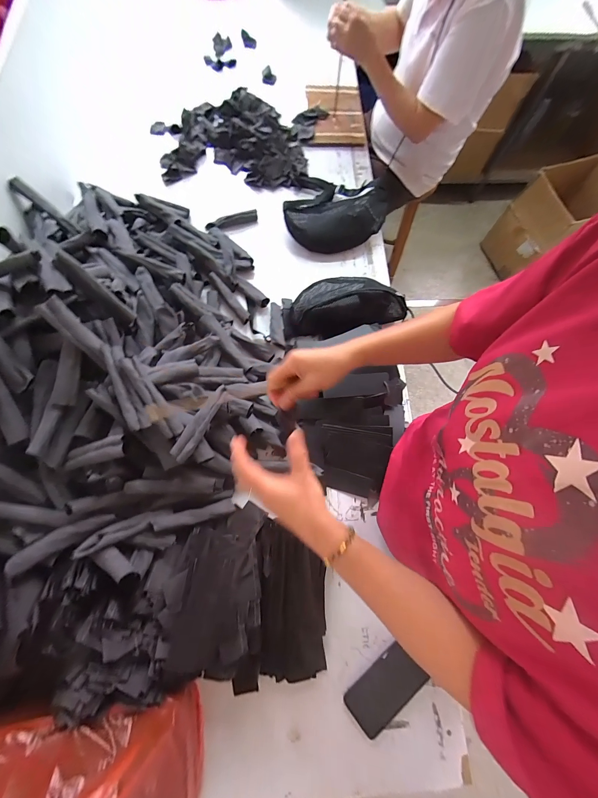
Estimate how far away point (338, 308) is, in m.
0.692
